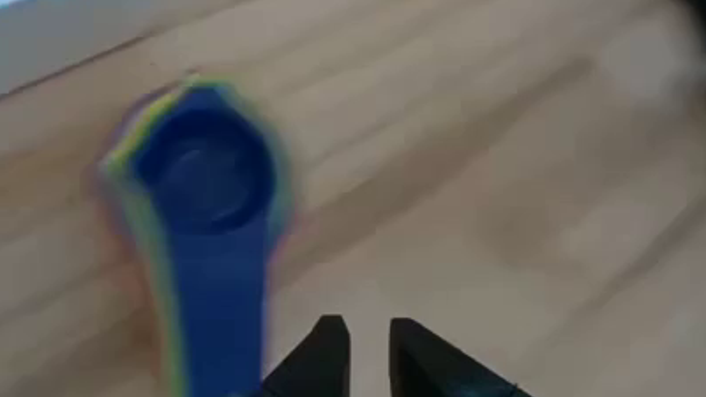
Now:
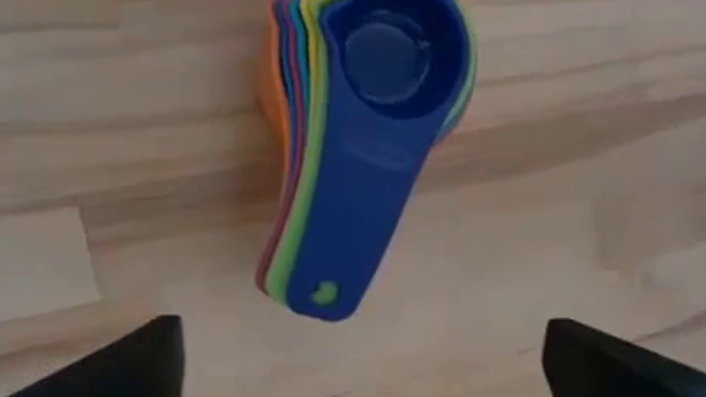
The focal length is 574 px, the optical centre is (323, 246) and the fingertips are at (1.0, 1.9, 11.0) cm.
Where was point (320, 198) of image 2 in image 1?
[190, 327]
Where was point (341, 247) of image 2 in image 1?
[225, 362]
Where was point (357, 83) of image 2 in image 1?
[187, 212]
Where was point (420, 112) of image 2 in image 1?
[251, 215]
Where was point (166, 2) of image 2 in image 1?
[12, 193]
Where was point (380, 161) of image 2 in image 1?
[227, 274]
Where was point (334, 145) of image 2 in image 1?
[181, 277]
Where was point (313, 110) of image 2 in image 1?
[150, 255]
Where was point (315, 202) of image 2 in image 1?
[187, 331]
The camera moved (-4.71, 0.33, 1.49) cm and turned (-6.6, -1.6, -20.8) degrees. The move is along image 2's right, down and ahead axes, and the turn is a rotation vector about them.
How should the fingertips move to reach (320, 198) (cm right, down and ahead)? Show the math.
In image 1: (190, 327)
Lens distortion: small
Without the rotation = (190, 327) rotated by (6.6, 1.6, 20.8) degrees = (199, 213)
Disparity in x = 199 − 320 = -121 px
Pixels from centre = 199 − 323 = -124 px
Depth = (focal length × move right − pixels from centre × move ahead) / disparity = (574 × (-4.71) − (-124) × 1.49) / (-121) = (-2703.54 − (-184.76)) / (-121) = -2518.78 / (-121) = 20.8 cm
Right of the camera = (x − centre x) × depth / focal length = (320 − 323) × 20.8 / 574 = -0.1 cm
Down from the camera = (y − centre y) × depth / focal length = (198 − 246) × 20.8 / 574 = -1.7 cm
Offset = (right, down, depth) − fingertips = (-0.1, -1.7, 20.8) − (1.0, 1.9, 11.0) = (-1.1, -3.6, 9.8) cm
Between the fingers? no
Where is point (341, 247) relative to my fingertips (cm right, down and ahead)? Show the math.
In image 1: (225, 362)
Lens distortion: small
Without the rotation = (225, 362) rotated by (6.6, 1.6, 20.8) degrees = (220, 257)
Disparity in x = 220 − 341 = -121 px
Pixels from centre = 220 − 323 = -103 px
Depth = (focal length × move right − pixels from centre × move ahead) / disparity = (574 × (-4.71) − (-103) × 1.49) / (-121) = (-2703.54 − (-153.47)) / (-121) = -2550.07 / (-121) = 21.1 cm
Right of the camera = (x − centre x) × depth / focal length = (341 − 323) × 21.1 / 574 = 0.7 cm
Down from the camera = (y − centre y) × depth / focal length = (247 − 246) × 21.1 / 574 = 0.0 cm
Offset = (right, down, depth) − fingertips = (0.7, 0.0, 21.1) − (1.0, 1.9, 11.0) = (-0.3, -1.9, 10.1) cm
Between the fingers? no
